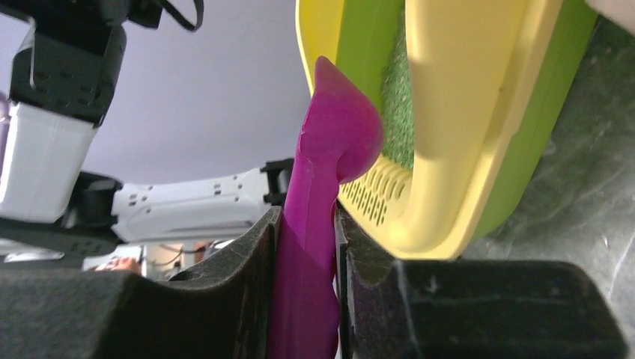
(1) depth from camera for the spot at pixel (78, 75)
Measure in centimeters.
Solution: Approx. 22.7cm
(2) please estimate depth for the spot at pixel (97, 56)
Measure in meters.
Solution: Approx. 0.221m
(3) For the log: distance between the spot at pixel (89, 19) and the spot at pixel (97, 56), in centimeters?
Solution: Approx. 2.3cm
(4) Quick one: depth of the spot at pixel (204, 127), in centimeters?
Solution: Approx. 68.4cm
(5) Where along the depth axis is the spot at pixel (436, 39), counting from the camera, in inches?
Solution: Approx. 6.8in
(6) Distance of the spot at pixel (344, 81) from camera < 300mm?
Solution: Yes
